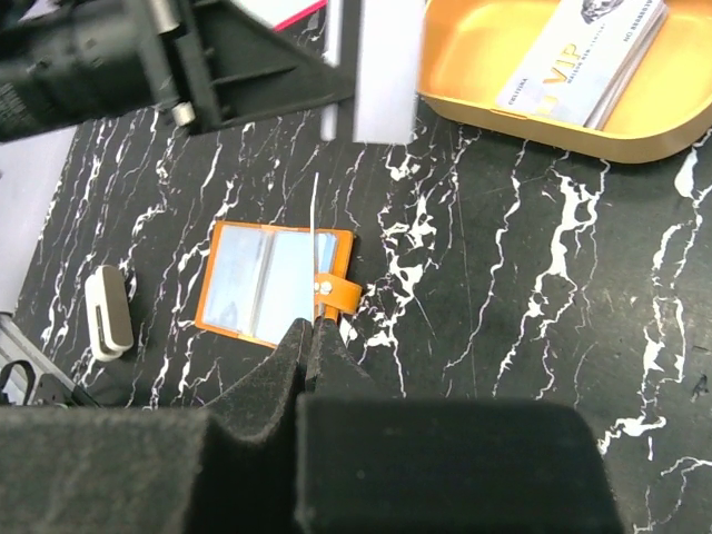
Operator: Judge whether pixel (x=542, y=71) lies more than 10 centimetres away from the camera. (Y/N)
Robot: Y
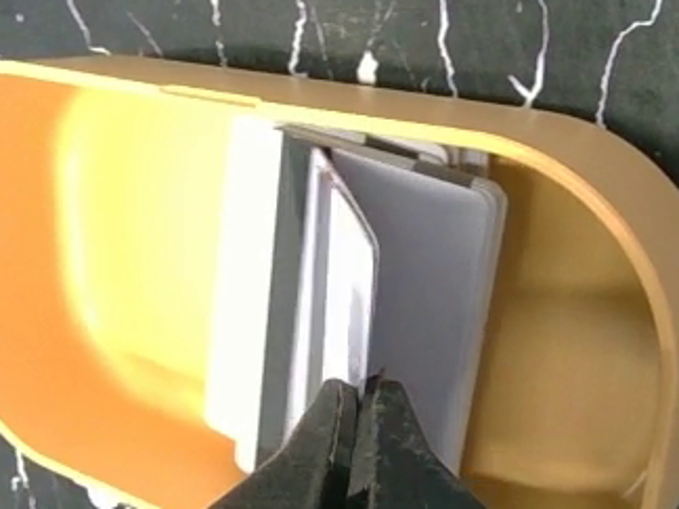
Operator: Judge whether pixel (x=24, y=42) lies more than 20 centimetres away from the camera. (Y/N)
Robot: Y
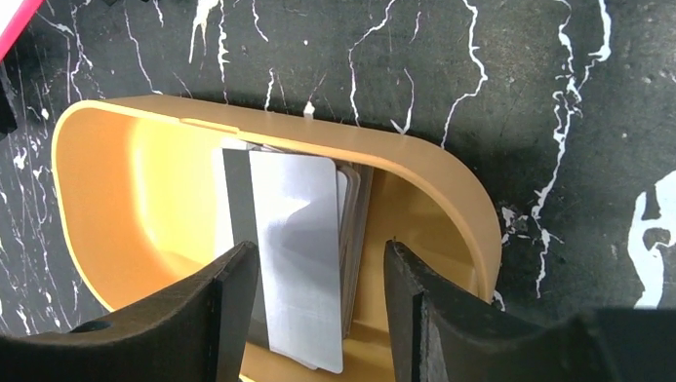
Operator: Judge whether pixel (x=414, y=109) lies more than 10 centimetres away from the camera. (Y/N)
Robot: Y
